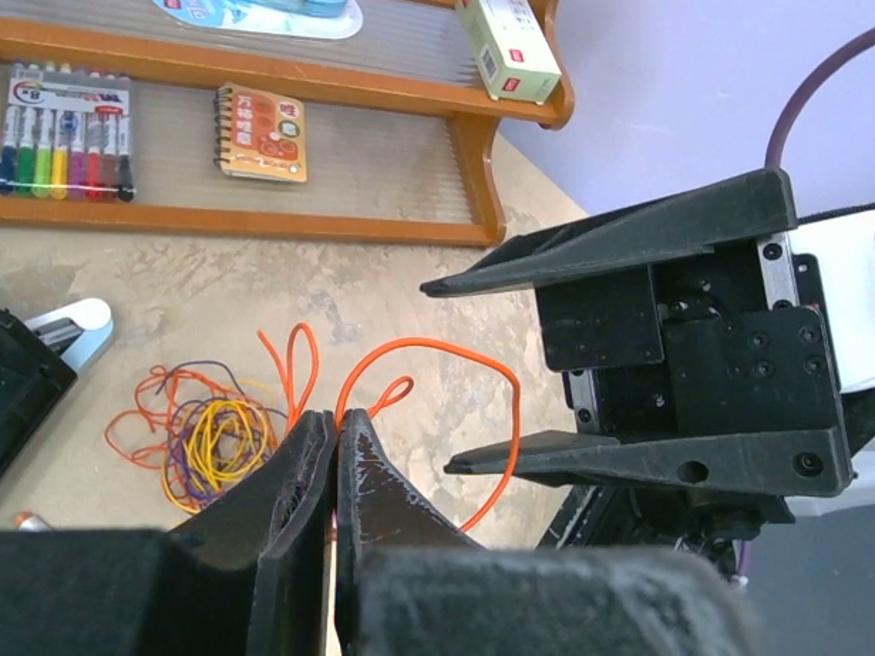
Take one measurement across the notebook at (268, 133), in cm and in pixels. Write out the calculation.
Real size ≈ 8.4 cm
Edge pixels: (218, 133), (305, 133)
Size in pixels = 305 - 218 = 87 px
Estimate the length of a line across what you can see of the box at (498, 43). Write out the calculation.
Real size ≈ 6.1 cm
Edge pixels: (473, 53), (540, 28)
Size in pixels = sqrt((540 - 473)^2 + (53 - 28)^2) = 72 px
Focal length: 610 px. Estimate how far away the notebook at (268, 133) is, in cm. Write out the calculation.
Distance from the camera = focal length * real size / size in pixels = 610 * 8.4 / 87 = 58.9 cm
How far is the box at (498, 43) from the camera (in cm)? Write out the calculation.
Distance from the camera = focal length * real size / size in pixels = 610 * 6.1 / 72 = 51.7 cm
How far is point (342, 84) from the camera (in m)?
0.456
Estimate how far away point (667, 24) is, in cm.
60.8
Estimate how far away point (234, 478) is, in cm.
43.1
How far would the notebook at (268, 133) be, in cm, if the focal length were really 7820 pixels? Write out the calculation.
Distance from the camera = focal length * real size / size in pixels = 7820 * 8.4 / 87 = 755.0 cm
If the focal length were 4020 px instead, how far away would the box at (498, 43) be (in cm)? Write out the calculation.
Distance from the camera = focal length * real size / size in pixels = 4020 * 6.1 / 72 = 340.6 cm
